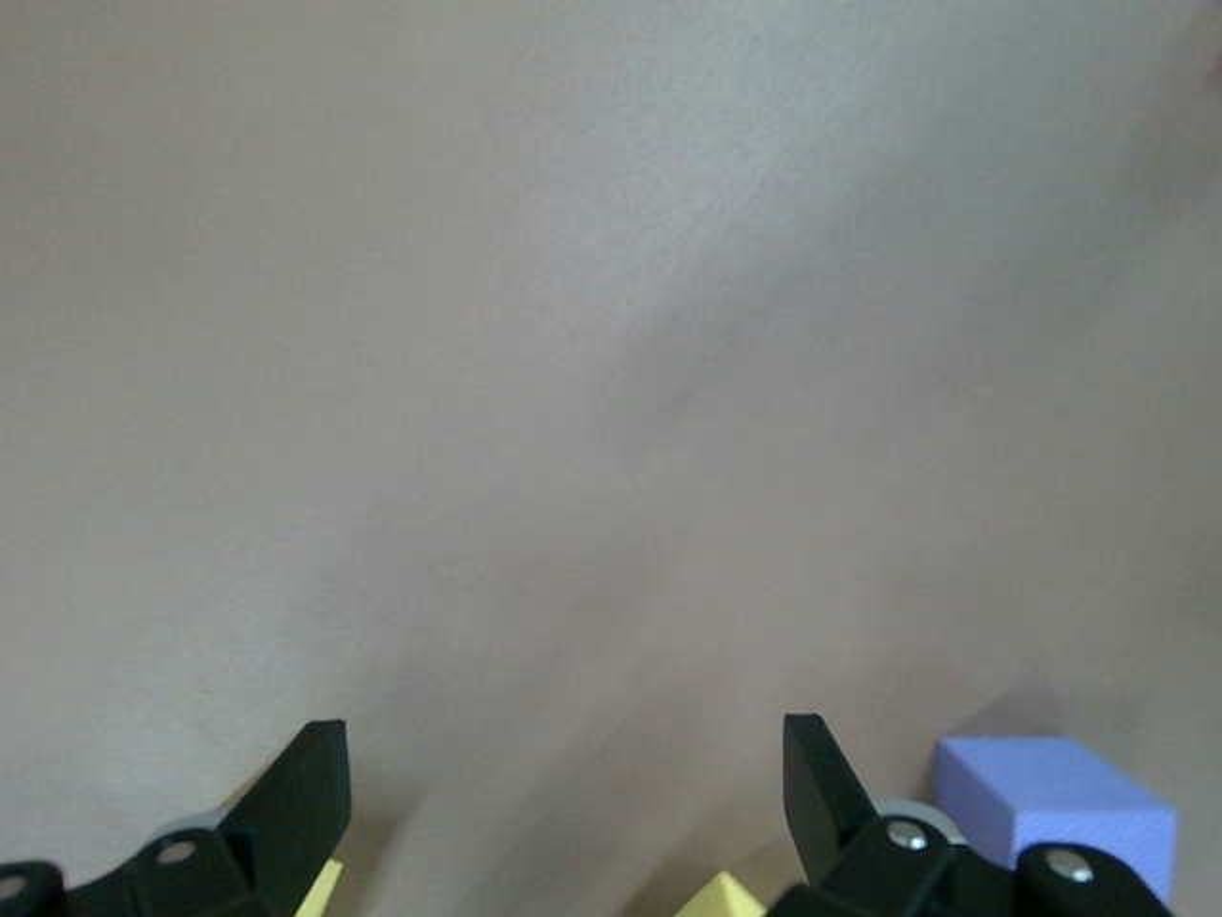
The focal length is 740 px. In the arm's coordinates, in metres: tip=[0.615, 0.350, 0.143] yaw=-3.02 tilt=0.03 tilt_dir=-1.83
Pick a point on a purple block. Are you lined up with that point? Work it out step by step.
Purple block: pixel (1016, 793)
Where the gripper would land: (582, 575)
Gap right in the image: about 0.164 m
Gap up in the image: about -0.076 m
Image right, in the arm's axes = (cos(yaw), sin(yaw)) = (cos(-3.02), sin(-3.02)) = (-0.993, -0.121)
Image up, in the arm's axes = (-sin(yaw), cos(yaw)) = (0.121, -0.993)
Move = gap right * image right + gap up * image up = 0.164 * (-0.993, -0.121) + (-0.076) * (0.121, -0.993) = (-0.172, 0.056) m
Target = tip + move = (0.615, 0.350) + (-0.172, 0.056) = (0.443, 0.406) m
Distance to move = sqrt((-0.172)^2 + 0.056^2) = 0.181 m
Lined up (within 0.02 m)? 0.181 >= 0.02, so no
